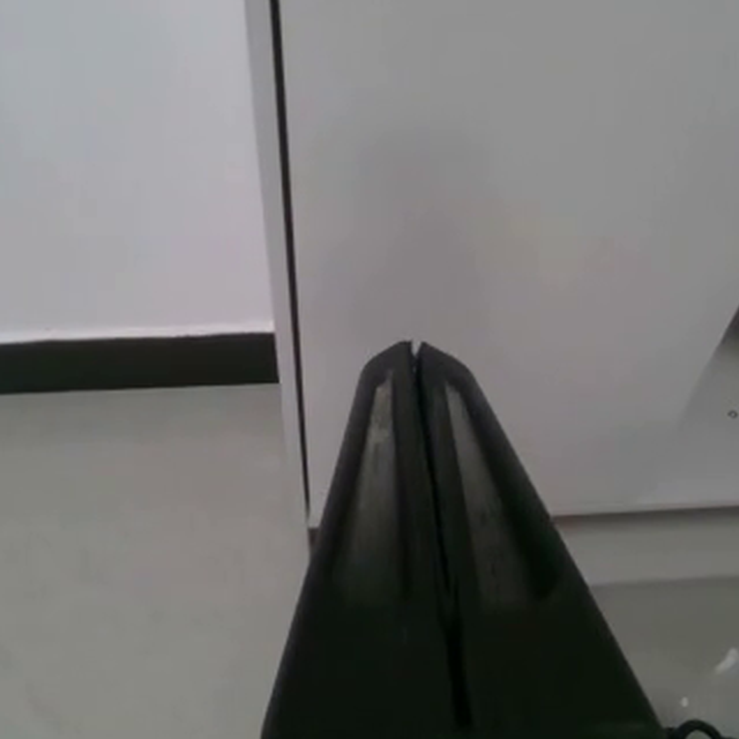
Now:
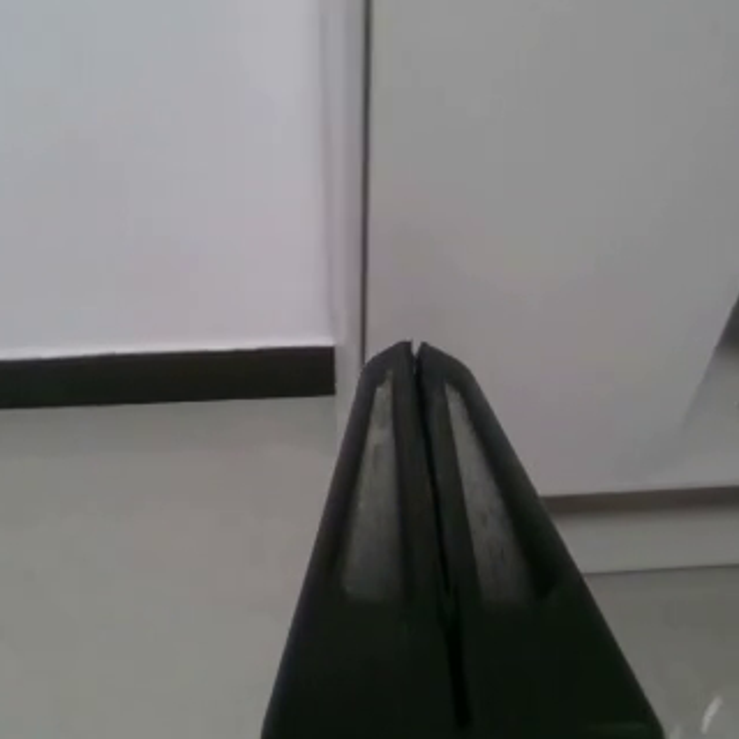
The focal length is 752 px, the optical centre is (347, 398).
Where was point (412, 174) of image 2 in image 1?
[330, 182]
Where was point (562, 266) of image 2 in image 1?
[519, 285]
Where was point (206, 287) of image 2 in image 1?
[147, 270]
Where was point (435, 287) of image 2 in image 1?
[368, 308]
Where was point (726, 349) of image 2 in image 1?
[723, 349]
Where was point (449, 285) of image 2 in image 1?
[385, 305]
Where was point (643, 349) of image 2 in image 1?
[616, 372]
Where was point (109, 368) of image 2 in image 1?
[46, 355]
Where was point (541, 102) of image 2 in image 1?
[487, 97]
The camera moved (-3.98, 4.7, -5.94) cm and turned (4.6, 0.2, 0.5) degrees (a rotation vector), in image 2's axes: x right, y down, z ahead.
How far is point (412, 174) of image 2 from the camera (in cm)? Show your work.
Match in image 1: (330, 182)
Lens distortion: small
With the camera's turn undone = (330, 182) rotated by (-4.6, -0.2, -0.5) degrees = (326, 246)
Disparity in x = 326 − 412 = -86 px
Pixels from centre = 326 − 347 = -21 px
Depth = (focal length × move right − pixels from centre × move ahead) / disparity = (752 × (-3.98) − (-21) × (-5.94)) / (-86) = (-2992.96 − 124.74) / (-86) = -3117.7 / (-86) = 36.3 cm
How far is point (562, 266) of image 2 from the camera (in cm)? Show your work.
Match in image 1: (519, 285)
Lens distortion: small
With the camera's turn undone = (519, 285) rotated by (-4.6, -0.2, -0.5) degrees = (514, 345)
Disparity in y = 345 − 266 = 79 px
Pixels from centre = 345 − 398 = -53 px
Depth = (focal length × move down − pixels from centre × move ahead) / disparity = (752 × 4.7 − (-53) × (-5.94)) / 79 = (3534.4 − 314.82) / 79 = 3219.58 / 79 = 40.8 cm
